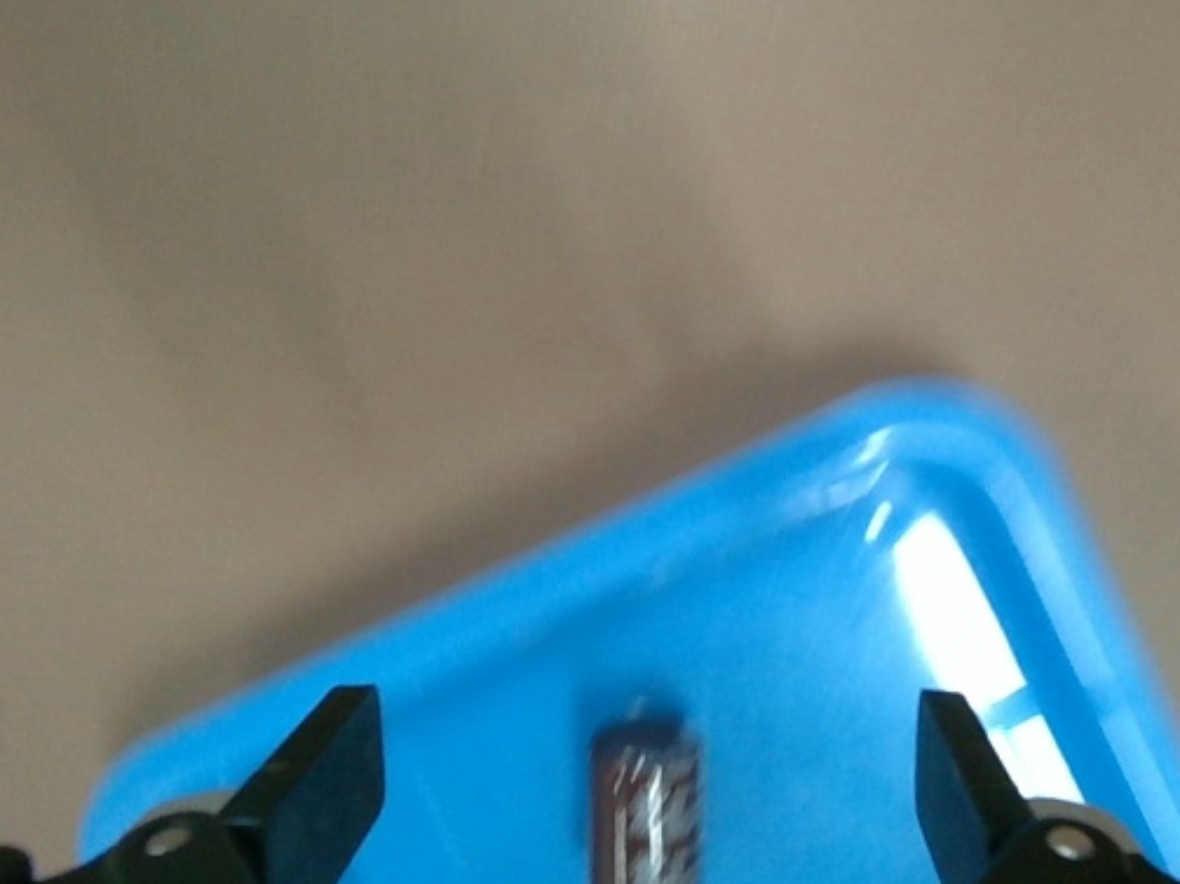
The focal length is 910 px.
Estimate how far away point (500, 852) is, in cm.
25.1
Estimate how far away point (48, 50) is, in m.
0.237
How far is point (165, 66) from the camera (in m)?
0.236
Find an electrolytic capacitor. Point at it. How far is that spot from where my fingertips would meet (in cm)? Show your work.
Where the fingertips would meet: at (649, 740), depth: about 16.4 cm
Electrolytic capacitor: at (646, 840), depth: about 22.8 cm
Forward = object depth - fingertip depth = 22.8 - 16.4 = 6.4 cm
Right of the fingertips: about -0.5 cm
Down from the fingertips: about 5.0 cm
Straight-line distance = sqrt(forward^2 + right^2 + down^2) = sqrt(6.4^2 + (-0.5)^2 + 5.0^2) = 8.1 cm
